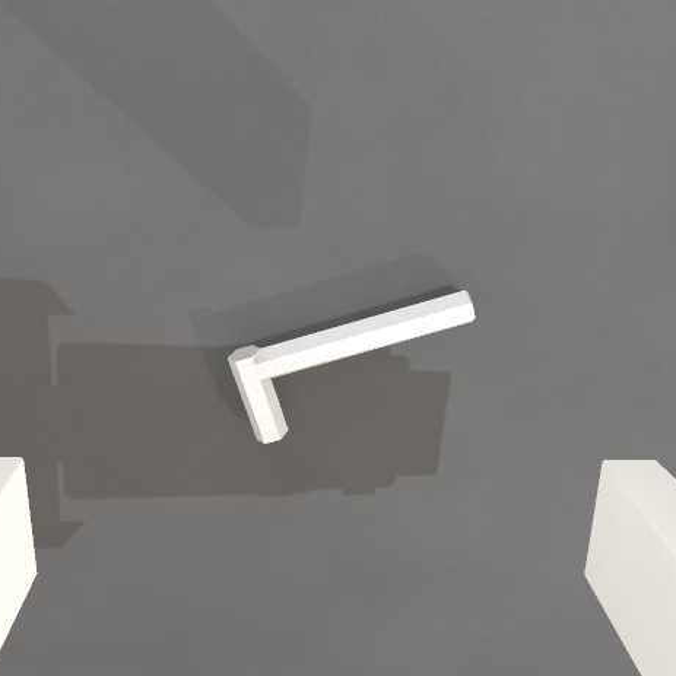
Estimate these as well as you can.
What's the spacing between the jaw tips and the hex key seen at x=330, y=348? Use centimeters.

The hex key seen at x=330, y=348 lies roughly 3.3 cm from the fingertips.

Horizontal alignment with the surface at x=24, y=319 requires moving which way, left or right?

Relative to my fingers, the surface at x=24, y=319 is on my left.

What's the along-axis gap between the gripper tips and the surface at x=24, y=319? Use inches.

Counting only the direction the gripper points, the surface at x=24, y=319 is ahead of the jaw tips by 1.2 in.

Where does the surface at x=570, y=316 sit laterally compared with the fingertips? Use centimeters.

To line the gripper up with the surface at x=570, y=316, it needs to move 4.9 cm to the right.

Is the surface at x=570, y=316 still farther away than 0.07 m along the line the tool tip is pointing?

Nope.

